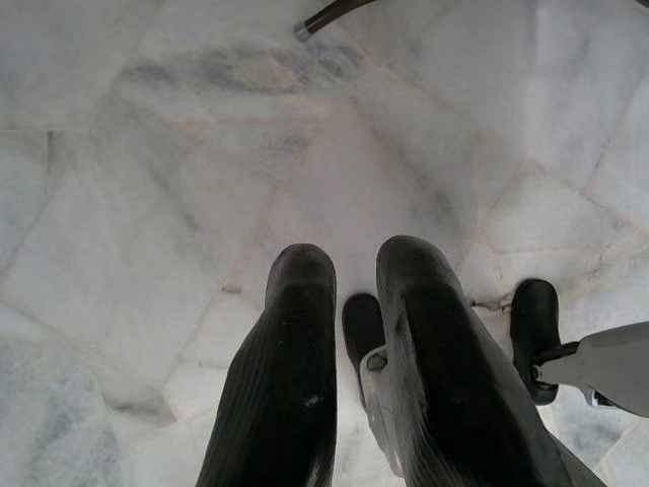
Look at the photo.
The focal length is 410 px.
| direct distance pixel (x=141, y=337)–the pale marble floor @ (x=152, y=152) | 29.8 centimeters. |
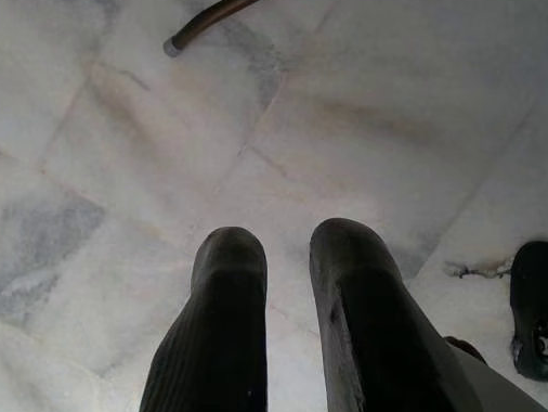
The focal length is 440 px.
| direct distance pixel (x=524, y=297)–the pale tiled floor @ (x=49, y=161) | 74.6 centimeters. |
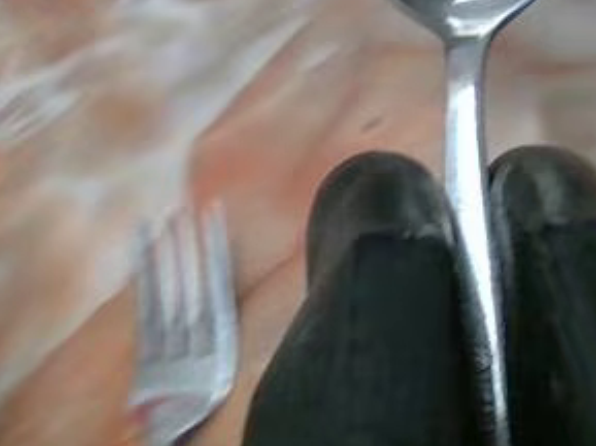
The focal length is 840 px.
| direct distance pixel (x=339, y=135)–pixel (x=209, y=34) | 6.4 centimeters. |
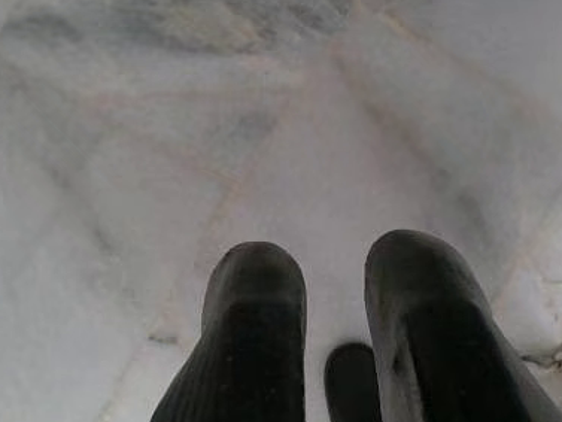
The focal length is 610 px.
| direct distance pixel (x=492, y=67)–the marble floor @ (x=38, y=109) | 51.1 centimeters. |
